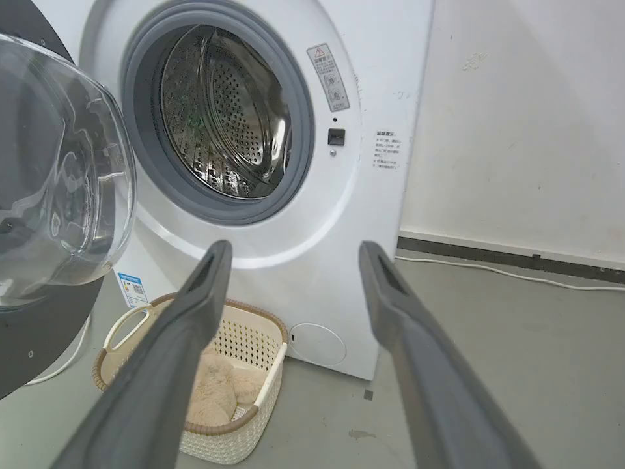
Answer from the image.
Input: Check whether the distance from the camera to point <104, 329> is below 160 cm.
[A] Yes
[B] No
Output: [A] Yes
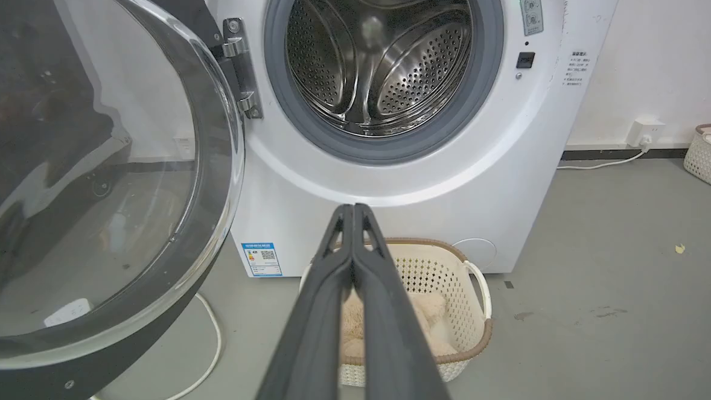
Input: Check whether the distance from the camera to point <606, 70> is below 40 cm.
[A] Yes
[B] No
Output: [B] No
